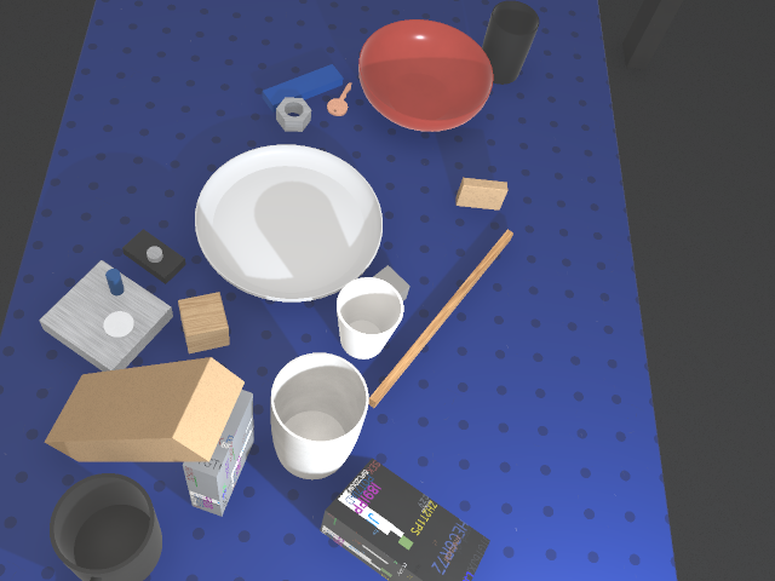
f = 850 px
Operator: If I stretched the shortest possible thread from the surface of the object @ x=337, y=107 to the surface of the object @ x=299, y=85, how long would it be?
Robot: 0.005 m.
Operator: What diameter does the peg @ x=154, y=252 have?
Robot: 0.017 m.
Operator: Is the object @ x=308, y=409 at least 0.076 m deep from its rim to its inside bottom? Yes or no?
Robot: Yes.
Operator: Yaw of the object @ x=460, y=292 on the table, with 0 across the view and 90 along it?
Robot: 54°.
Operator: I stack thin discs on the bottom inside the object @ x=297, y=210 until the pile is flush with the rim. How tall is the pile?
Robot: 0.018 m.
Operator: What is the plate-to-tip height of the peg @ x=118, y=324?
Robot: 0.006 m.
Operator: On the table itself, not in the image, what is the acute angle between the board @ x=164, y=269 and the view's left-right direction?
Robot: 35°.
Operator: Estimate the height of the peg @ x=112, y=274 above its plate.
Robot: 0.032 m.
